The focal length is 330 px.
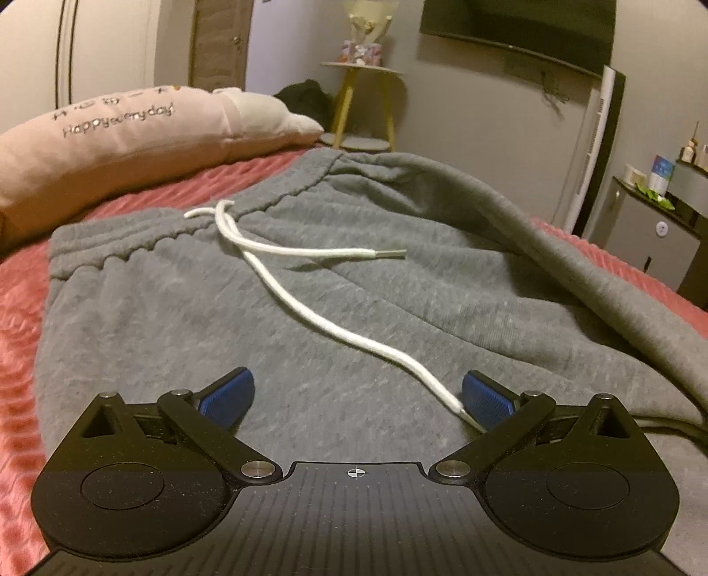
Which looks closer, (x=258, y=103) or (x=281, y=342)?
(x=281, y=342)

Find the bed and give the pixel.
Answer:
(27, 310)

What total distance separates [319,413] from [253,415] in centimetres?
2.8

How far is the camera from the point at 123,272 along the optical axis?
0.178m

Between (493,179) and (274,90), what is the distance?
166.3cm

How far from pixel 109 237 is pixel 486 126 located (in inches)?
68.46

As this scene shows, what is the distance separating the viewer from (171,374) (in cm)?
13.5

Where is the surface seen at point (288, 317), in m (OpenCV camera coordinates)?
(-0.037, 0.011, 0.173)

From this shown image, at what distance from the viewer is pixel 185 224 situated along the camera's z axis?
0.221 metres

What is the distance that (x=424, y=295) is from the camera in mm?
200

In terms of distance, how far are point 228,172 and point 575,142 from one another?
1604 millimetres

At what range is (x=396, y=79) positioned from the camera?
5.204 feet

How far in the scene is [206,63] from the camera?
218.5 cm

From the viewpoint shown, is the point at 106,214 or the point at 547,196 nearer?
the point at 106,214

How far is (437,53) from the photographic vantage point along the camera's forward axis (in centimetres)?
138.7

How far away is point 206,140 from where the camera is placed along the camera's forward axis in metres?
0.343

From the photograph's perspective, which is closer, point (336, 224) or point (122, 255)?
point (122, 255)

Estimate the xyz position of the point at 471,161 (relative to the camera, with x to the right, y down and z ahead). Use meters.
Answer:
(0.605, -0.717, 1.604)
